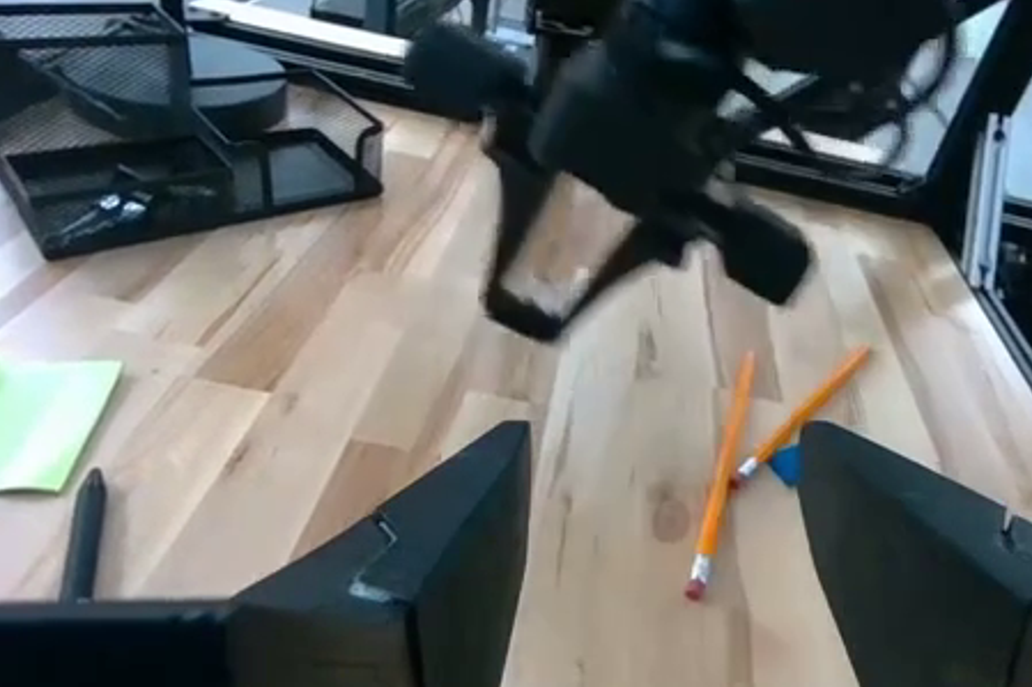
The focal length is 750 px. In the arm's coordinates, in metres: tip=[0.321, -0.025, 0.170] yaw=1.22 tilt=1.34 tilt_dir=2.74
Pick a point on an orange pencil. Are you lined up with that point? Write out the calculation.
Orange pencil: pixel (706, 545)
Where the gripper would land if lowered straight down: below the image
Gap right in the image ≈ 0.070 m
Gap up in the image ≈ 0.145 m
Image right, in the arm's axes = (cos(yaw), sin(yaw)) = (cos(1.22), sin(1.22)) = (0.344, 0.939)
Image up, in the arm's axes = (-sin(yaw), cos(yaw)) = (-0.939, 0.344)
Move = gap right × image right + gap up × image up = 0.070 × (0.344, 0.939) + 0.145 × (-0.939, 0.344) = (-0.112, 0.116) m
Target = tip + move = (0.321, -0.025) + (-0.112, 0.116) = (0.209, 0.091) m
Distance to move = √((-0.112)² + 0.116²) = 0.161 m
Lined up (within 0.02 m)? 0.161 ≥ 0.02, so no
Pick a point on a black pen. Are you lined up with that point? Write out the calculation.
Black pen: pixel (83, 554)
Where the gripper would land if lowered straight down: below the image
Gap right in the image ≈ -0.173 m
Gap up in the image ≈ 0.097 m
Image right, in the arm's axes = (cos(yaw), sin(yaw)) = (cos(1.22), sin(1.22)) = (0.344, 0.939)
Image up, in the arm's axes = (-sin(yaw), cos(yaw)) = (-0.939, 0.344)
Move = gap right × image right + gap up × image up = -0.173 × (0.344, 0.939) + 0.097 × (-0.939, 0.344) = (-0.151, -0.129) m
Target = tip + move = (0.321, -0.025) + (-0.151, -0.129) = (0.170, -0.154) m
Distance to move = √((-0.151)² + (-0.129)²) = 0.199 m
Lined up (within 0.02 m)? 0.199 ≥ 0.02, so no
